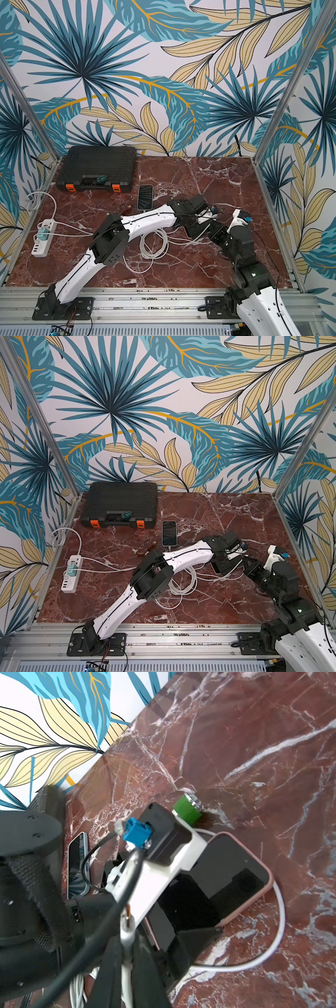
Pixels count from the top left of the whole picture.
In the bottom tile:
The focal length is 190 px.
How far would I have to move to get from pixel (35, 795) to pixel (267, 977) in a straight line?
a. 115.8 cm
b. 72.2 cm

b

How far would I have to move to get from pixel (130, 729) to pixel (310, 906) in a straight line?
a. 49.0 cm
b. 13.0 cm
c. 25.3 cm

a

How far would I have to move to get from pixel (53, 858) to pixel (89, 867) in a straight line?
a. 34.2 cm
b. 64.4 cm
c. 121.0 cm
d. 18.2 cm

a

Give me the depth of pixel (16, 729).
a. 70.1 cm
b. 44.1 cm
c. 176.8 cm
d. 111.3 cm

b

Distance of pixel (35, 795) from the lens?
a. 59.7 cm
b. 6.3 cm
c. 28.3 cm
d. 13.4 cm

a

